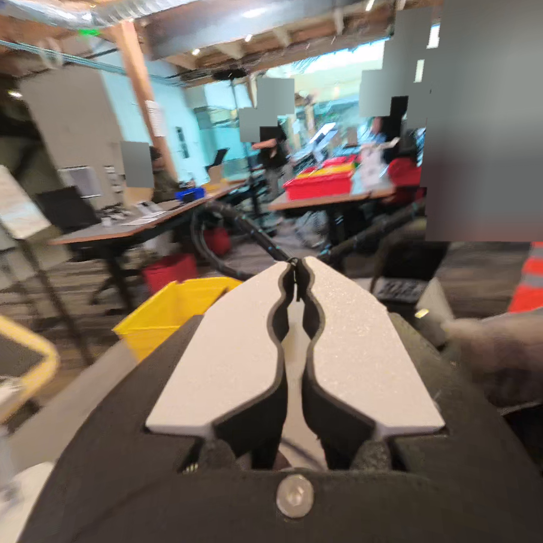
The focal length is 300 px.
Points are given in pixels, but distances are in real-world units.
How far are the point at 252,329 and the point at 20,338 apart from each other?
0.461m

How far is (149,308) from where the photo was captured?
68.4cm

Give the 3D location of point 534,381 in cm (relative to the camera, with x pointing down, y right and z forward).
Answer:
(11.4, 27.1, 28.1)

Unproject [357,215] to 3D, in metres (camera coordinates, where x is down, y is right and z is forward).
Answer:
(-0.524, 0.832, 2.866)

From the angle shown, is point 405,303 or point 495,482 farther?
point 405,303

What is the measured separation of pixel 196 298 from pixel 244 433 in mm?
725

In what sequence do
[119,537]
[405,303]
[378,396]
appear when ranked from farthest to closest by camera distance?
1. [405,303]
2. [378,396]
3. [119,537]

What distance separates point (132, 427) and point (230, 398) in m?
0.020

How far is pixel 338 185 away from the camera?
1828 millimetres

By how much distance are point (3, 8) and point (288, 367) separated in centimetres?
448.8

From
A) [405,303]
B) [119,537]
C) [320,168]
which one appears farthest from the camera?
[320,168]

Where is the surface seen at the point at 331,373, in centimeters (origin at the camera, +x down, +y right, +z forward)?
(2.5, 1.5, 7.2)

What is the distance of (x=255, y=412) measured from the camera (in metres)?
0.066

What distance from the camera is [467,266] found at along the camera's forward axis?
7.627 ft

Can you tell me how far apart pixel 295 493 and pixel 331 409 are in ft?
0.065

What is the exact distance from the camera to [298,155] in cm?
427.4

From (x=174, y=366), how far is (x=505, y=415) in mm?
424

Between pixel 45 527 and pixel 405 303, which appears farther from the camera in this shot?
pixel 405 303

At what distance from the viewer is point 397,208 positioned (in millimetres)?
2403

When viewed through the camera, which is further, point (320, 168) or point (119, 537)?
point (320, 168)

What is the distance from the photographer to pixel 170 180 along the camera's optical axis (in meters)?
3.587

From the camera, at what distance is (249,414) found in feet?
0.213

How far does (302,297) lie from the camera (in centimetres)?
12.7
